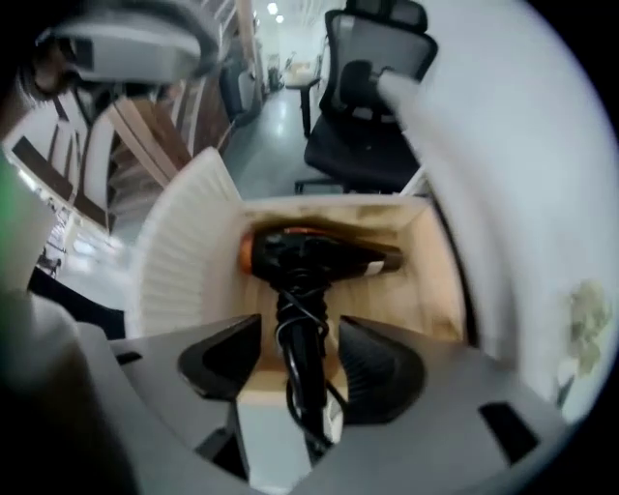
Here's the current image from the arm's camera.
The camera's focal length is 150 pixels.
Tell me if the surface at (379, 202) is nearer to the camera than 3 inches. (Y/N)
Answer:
N
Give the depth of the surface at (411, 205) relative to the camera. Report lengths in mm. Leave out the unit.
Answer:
181
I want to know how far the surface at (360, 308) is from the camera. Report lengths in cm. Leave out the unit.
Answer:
22.2
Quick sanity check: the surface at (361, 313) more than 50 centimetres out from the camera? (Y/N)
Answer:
N
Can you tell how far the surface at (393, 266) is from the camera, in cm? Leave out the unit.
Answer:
21.3
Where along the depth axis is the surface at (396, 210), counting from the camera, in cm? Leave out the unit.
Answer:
19.2
